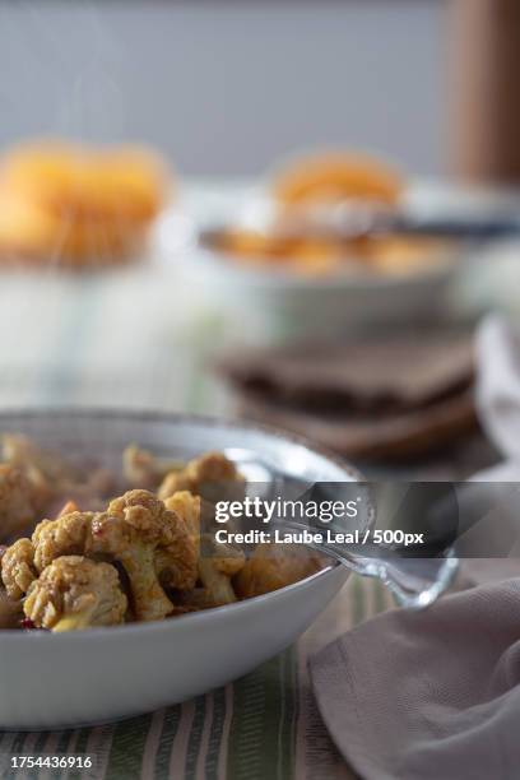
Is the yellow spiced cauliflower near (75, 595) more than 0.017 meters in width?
Yep

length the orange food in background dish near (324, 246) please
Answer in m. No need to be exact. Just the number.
0.2

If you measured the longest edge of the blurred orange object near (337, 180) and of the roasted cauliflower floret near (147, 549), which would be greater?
blurred orange object

